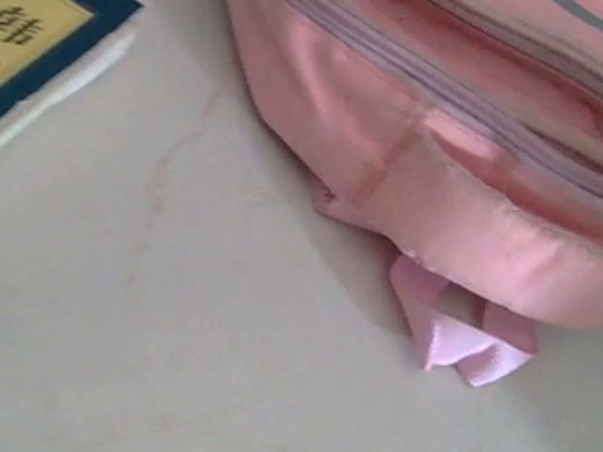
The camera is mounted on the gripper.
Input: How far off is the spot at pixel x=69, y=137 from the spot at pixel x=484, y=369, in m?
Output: 0.190 meters
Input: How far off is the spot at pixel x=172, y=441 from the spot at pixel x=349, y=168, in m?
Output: 0.124 meters
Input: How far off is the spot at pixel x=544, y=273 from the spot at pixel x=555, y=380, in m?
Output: 0.082 meters
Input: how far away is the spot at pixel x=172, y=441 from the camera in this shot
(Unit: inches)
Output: 9.0 inches
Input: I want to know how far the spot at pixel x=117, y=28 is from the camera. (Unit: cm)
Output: 25.5 centimeters
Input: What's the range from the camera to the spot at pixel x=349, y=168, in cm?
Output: 28.7 centimeters
